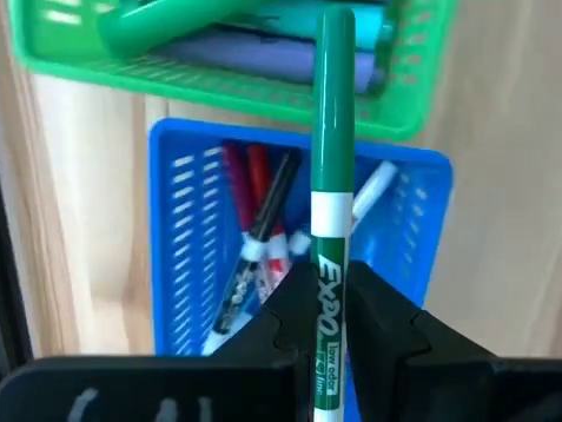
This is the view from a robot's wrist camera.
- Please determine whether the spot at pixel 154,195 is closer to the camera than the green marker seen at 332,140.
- no
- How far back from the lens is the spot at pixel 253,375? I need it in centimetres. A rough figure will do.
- Approximately 3 cm.
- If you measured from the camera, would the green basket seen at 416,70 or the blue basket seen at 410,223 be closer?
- I'd say the green basket.
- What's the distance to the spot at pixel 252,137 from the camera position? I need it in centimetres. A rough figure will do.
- Its depth is about 14 cm.
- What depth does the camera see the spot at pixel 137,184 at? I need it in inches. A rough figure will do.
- It's 9 in away.
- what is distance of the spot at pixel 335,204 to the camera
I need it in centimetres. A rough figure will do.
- Roughly 9 cm.
